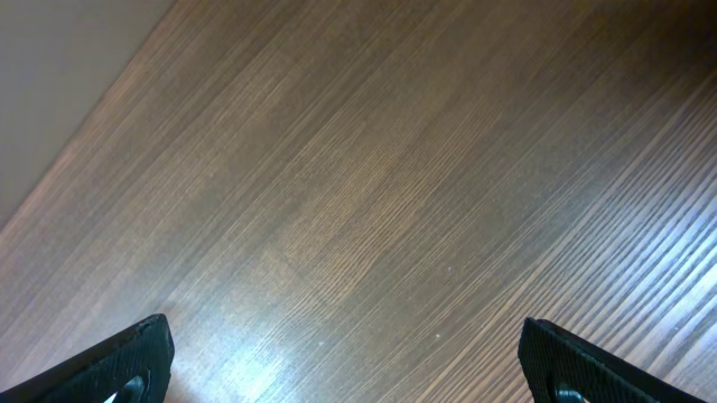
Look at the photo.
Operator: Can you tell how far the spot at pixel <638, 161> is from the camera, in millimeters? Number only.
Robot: 341
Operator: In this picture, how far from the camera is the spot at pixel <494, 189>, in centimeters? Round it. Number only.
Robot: 36
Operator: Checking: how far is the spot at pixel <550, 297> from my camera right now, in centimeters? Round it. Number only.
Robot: 34
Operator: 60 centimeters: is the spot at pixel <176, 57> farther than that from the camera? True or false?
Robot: False.
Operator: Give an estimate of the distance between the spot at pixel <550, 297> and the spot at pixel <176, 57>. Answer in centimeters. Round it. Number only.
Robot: 49
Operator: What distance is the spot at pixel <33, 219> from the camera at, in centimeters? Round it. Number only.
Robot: 45
